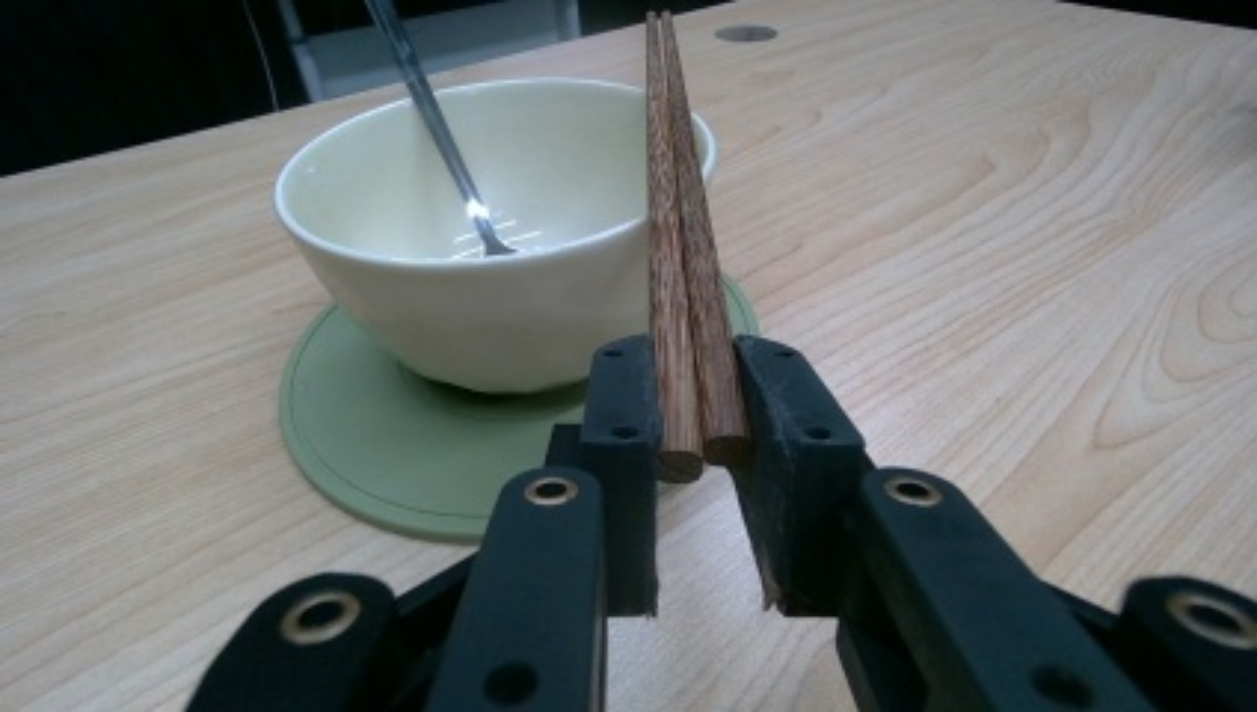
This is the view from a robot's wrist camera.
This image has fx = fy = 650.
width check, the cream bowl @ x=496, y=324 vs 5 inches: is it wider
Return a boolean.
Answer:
false
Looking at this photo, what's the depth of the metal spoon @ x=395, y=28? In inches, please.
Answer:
8.7 inches
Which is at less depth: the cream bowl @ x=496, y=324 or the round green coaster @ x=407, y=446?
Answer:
the cream bowl
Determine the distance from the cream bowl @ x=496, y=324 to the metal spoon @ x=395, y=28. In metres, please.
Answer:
0.134 metres
